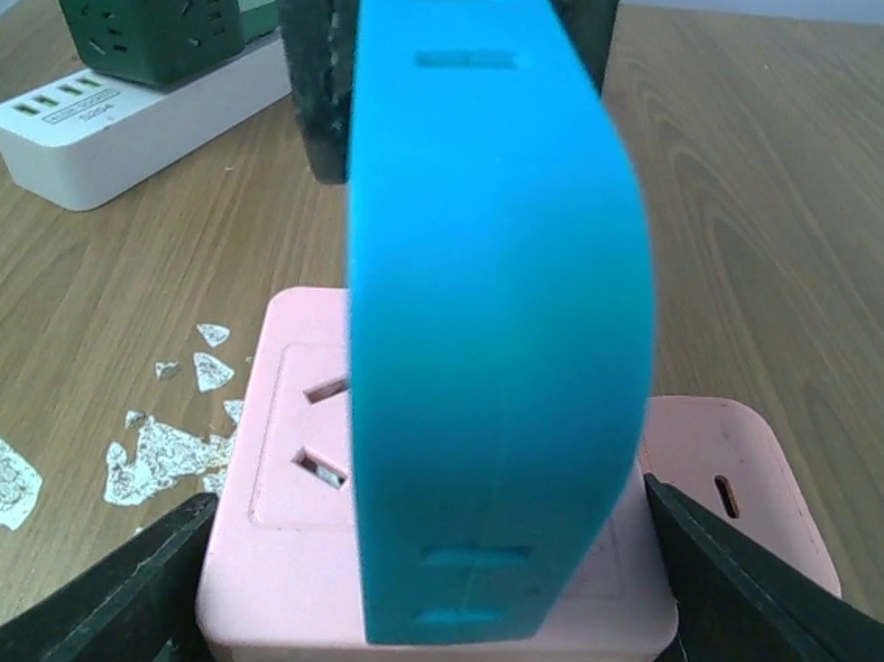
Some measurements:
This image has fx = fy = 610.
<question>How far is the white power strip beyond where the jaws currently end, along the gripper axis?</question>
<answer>17.4 centimeters</answer>
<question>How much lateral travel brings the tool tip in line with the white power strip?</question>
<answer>left: 13.8 centimeters</answer>
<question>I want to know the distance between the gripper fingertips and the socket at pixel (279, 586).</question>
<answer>3.0 centimeters</answer>
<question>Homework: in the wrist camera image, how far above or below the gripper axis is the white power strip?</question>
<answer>up: 2.9 centimeters</answer>
